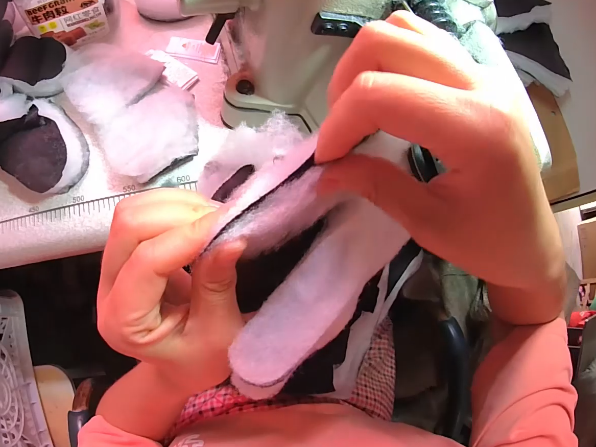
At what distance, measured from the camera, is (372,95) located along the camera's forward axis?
0.087 m

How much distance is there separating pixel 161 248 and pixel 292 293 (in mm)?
59

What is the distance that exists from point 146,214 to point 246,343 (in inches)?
2.70

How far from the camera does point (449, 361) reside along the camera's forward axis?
41.1 centimetres

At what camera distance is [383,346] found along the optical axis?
440 millimetres

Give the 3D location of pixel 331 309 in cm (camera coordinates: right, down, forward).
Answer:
(1.6, 3.8, 13.6)

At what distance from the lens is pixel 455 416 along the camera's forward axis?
1.294 ft

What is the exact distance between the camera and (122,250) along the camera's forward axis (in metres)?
0.110

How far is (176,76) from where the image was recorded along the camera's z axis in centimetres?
27.7

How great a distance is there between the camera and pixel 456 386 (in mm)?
392

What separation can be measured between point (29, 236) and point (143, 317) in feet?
0.700

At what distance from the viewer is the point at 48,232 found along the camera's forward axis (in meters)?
0.218

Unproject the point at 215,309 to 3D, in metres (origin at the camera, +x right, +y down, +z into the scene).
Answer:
(-0.033, 0.036, 0.124)

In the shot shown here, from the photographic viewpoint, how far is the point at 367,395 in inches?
14.66

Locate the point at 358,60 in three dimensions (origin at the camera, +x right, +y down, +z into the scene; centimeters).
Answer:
(2.4, -5.7, 9.9)
